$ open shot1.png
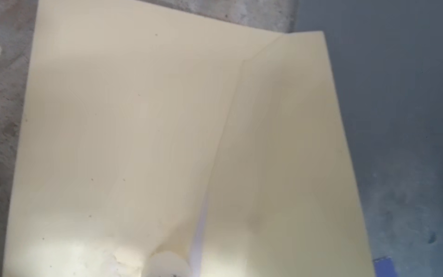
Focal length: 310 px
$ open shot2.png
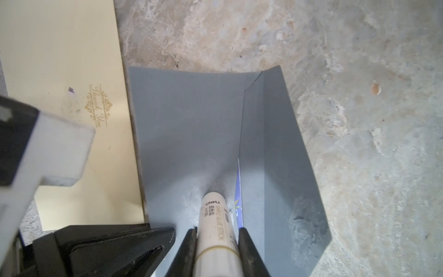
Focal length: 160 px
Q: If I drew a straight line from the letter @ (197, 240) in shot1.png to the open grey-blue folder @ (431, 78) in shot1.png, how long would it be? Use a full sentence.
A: The straight-line distance between the letter @ (197, 240) in shot1.png and the open grey-blue folder @ (431, 78) in shot1.png is 127 mm.
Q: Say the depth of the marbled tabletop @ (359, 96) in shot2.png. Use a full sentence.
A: The distance between the lens and the marbled tabletop @ (359, 96) in shot2.png is 136 mm.
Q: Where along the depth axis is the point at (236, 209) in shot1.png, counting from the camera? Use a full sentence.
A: The distance from the camera to the point at (236, 209) in shot1.png is 148 mm.
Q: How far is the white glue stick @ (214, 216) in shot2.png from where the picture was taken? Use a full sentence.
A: The camera's distance to the white glue stick @ (214, 216) in shot2.png comes out to 101 mm.
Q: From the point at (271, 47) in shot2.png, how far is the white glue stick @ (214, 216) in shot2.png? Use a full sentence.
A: As the crow flies, the point at (271, 47) in shot2.png to the white glue stick @ (214, 216) in shot2.png is 137 mm.
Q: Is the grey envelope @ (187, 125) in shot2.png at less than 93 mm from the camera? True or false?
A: false
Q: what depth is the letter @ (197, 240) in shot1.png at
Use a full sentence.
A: Along the camera's viewing axis, the letter @ (197, 240) in shot1.png is 145 mm out.
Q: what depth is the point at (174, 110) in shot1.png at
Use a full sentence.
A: In camera coordinates, the point at (174, 110) in shot1.png has a depth of 143 mm.
